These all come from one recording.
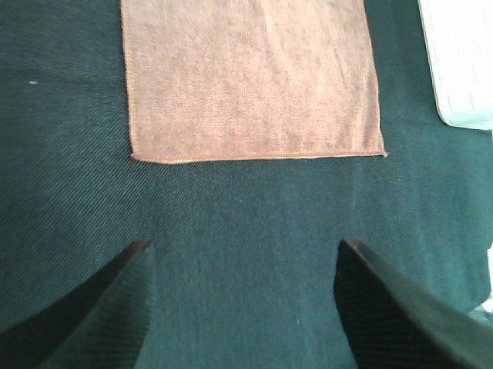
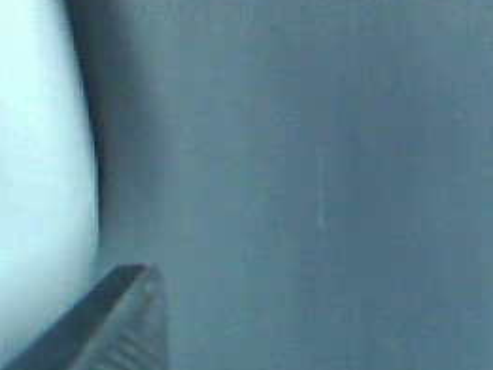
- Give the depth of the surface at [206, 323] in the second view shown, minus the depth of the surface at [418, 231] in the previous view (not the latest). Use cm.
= -7.2
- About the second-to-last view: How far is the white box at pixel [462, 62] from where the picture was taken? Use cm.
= 59.4
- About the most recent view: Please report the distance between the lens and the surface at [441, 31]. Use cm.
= 43.2
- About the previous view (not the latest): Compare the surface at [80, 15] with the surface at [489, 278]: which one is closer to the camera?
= surface at [80, 15]
